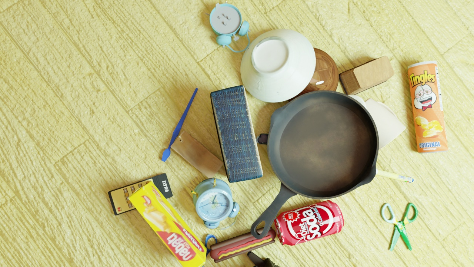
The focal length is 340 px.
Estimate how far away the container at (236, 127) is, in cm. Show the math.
Endpoints: (225, 88), (245, 180)
Real span ≈ 20.1 cm
Span in pixels = √((245 − 225)² + (180 − 88)²) = 94 px
Distance = focal length × real span ÷ span in pixels = 340 × 20.1 ÷ 94 = 72.7 cm
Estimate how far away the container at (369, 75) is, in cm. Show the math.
Endpoints: (341, 85), (391, 65)
Real span ≈ 12.6 cm
Span in pixels = √((391 − 341)² + (85 − 65)²) = 54 px
Distance = focal length × real span ÷ span in pixels = 340 × 12.6 ÷ 54 = 79.3 cm
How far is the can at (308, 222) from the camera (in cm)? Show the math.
Endpoints: (276, 232), (342, 213)
Real span ≈ 15.3 cm
Span in pixels = √((342 − 276)² + (232 − 213)²) = 69 px
Distance = focal length × real span ÷ span in pixels = 340 × 15.3 ÷ 69 = 75.4 cm
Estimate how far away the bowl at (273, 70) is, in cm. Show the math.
Endpoints: (240, 65), (315, 65)
Real span ≈ 16.6 cm
Span in pixels = 315 − 240 = 75 px
Distance = focal length × real span ÷ span in pixels = 340 × 16.6 ÷ 75 = 75.3 cm
